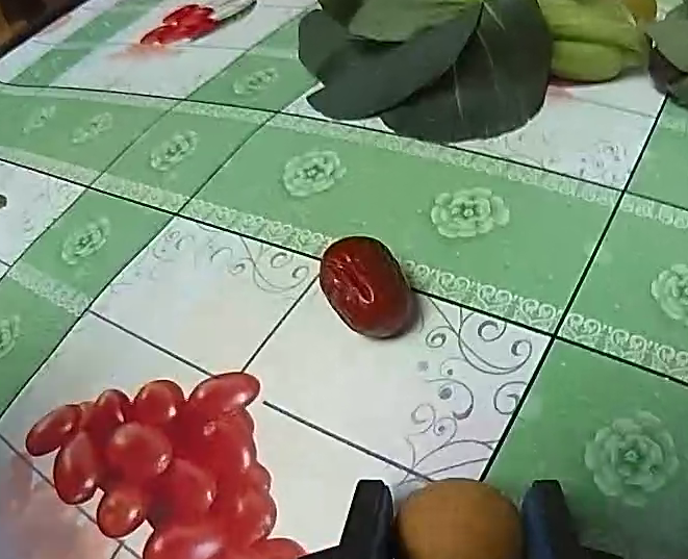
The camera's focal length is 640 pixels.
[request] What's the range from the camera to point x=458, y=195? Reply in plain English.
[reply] The depth is 7.7 in.
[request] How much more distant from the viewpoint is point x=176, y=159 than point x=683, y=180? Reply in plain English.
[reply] Roughly 2.6 in.
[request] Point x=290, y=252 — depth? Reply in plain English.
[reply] 7.6 in or so.
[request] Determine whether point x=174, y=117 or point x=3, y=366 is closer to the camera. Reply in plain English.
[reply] I'd say point x=3, y=366.
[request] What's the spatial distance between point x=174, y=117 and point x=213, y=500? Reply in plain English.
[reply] roughly 7.3 in
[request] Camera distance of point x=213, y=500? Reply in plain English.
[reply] It's roughly 5.6 in from the lens.
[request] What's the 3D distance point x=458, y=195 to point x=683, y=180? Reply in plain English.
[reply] About 2.8 in apart.
